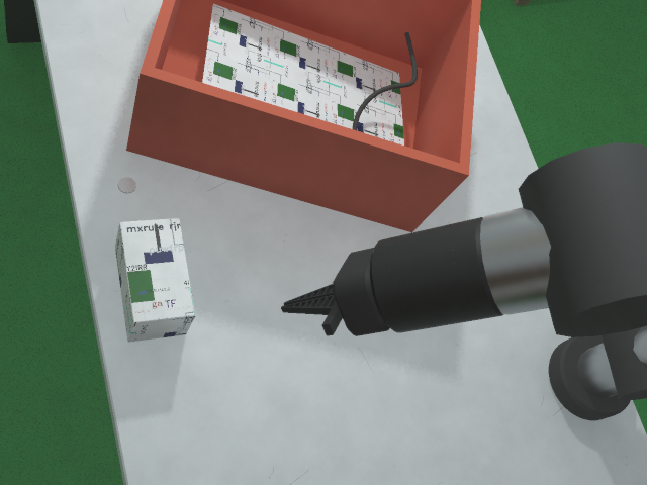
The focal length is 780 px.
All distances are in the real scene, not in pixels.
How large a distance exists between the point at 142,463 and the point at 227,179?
0.376 meters

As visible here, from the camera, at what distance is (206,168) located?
101.5cm

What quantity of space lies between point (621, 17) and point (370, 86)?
1583 mm

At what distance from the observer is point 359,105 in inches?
43.64

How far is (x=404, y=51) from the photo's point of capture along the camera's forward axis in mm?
1185

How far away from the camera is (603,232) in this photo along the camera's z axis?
1.475 ft

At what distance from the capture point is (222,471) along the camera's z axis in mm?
882

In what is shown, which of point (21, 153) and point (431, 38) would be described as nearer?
point (431, 38)

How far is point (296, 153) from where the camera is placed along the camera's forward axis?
953mm

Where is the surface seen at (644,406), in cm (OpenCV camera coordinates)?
(76.0, 38.9, 185.2)

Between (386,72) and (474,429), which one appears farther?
(386,72)

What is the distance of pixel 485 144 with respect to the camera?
3.921 ft

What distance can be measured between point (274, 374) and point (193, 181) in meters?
0.272

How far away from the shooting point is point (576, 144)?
212.6 centimetres

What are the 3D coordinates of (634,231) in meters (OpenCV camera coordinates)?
(0.177, -0.006, 0.446)

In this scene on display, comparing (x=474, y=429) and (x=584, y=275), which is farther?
(x=474, y=429)

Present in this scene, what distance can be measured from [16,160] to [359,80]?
33.04 inches

